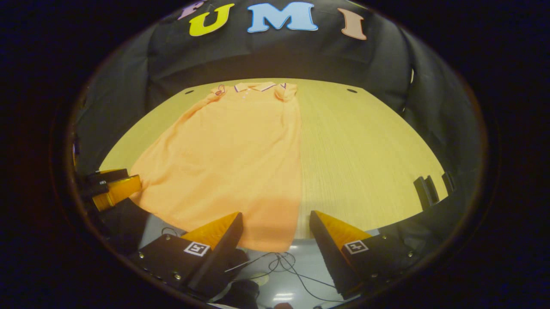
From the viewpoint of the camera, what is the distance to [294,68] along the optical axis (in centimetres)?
56.2

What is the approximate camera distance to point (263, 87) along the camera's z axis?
46.5 centimetres

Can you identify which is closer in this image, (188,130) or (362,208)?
(362,208)

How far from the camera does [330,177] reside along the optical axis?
0.18 metres

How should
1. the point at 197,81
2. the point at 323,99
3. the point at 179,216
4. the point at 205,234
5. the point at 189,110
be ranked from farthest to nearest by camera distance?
the point at 197,81, the point at 323,99, the point at 189,110, the point at 179,216, the point at 205,234

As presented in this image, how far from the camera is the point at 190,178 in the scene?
0.589 ft

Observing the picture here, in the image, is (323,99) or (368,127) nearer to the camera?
(368,127)

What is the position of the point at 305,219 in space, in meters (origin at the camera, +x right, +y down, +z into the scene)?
(0.035, 0.081, 0.143)

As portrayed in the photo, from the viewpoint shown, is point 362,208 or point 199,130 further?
point 199,130

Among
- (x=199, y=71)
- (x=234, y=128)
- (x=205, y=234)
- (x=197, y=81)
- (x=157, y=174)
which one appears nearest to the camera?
(x=205, y=234)

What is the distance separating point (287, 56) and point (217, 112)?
1.696ft

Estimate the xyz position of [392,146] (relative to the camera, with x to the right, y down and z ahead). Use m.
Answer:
(0.270, -0.030, 0.231)

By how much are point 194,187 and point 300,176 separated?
15.2 cm

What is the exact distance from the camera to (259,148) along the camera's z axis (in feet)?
0.74

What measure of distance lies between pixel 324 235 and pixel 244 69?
809mm

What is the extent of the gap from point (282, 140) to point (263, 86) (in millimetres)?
377

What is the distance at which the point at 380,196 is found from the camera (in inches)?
6.07

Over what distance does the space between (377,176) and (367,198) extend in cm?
5.7

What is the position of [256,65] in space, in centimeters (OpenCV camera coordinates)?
(-10.0, -55.2, 55.5)

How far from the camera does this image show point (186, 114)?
0.31 meters

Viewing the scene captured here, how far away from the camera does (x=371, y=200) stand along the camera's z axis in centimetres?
15.2

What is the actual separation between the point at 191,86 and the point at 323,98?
2.609 feet

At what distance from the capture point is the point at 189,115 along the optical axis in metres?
0.32
